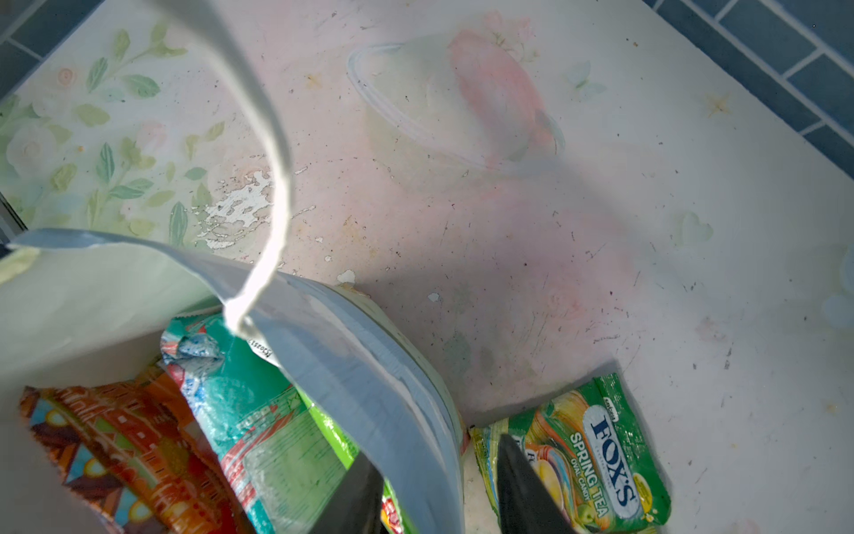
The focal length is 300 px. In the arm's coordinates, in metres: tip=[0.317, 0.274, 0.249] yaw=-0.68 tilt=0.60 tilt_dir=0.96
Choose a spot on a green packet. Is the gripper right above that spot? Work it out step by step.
Green packet: pixel (579, 440)
Where the gripper would land: (441, 357)
Error right in the picture ~ 0.132 m
Error up in the picture ~ -0.066 m
Picture right, in the arm's axes = (cos(yaw), sin(yaw)) = (cos(-0.68), sin(-0.68)) = (0.778, -0.629)
Picture up, in the arm's axes = (-sin(yaw), cos(yaw)) = (0.629, 0.778)
Move = error right * picture right + error up * picture up = 0.132 * (0.778, -0.629) + (-0.066) * (0.629, 0.778) = (0.061, -0.134) m
New position = tip + move = (0.317, 0.274) + (0.061, -0.134) = (0.378, 0.140) m
Length of the move = sqrt(0.061**2 + (-0.134)**2) = 0.147 m
Lined up (within 0.02 m)? 0.147 >= 0.02, so no
